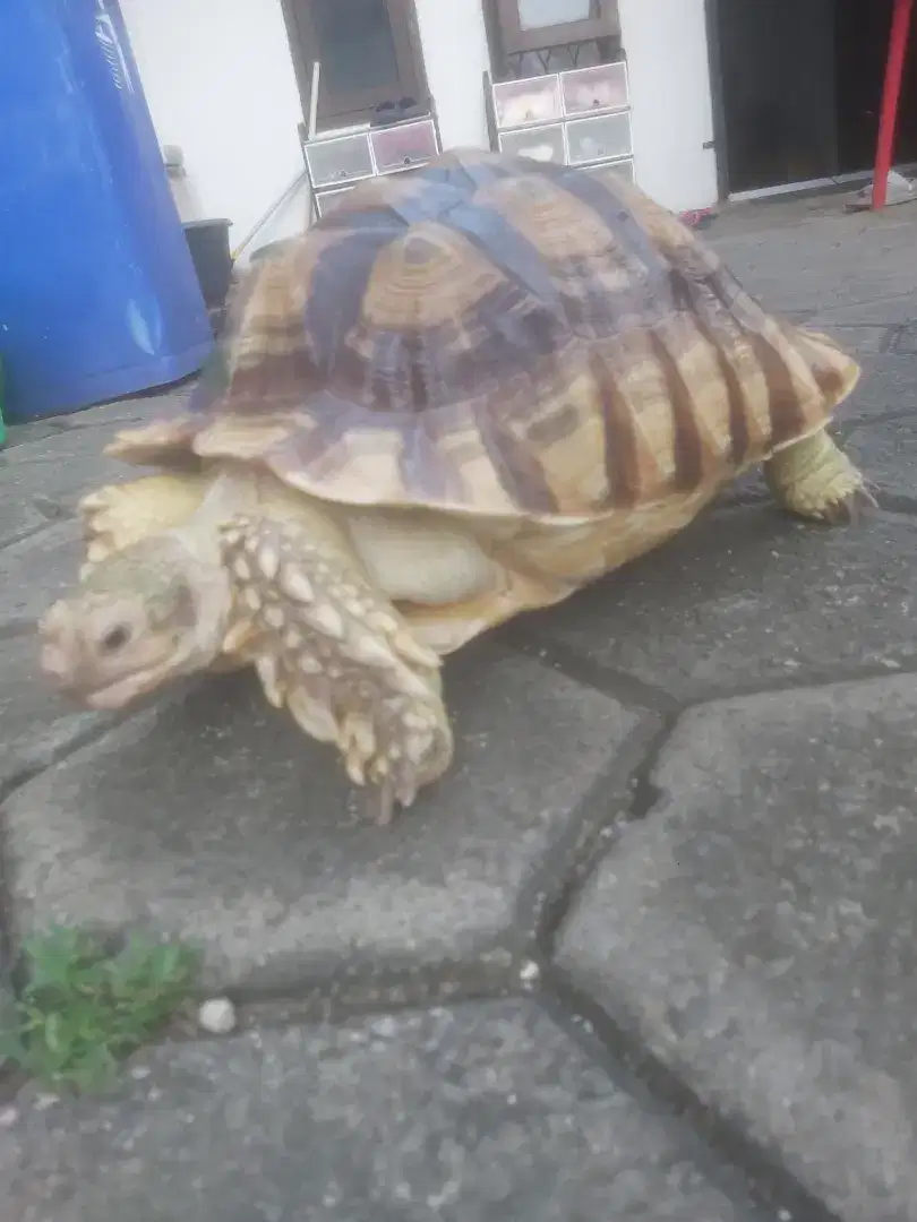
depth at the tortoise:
65 cm
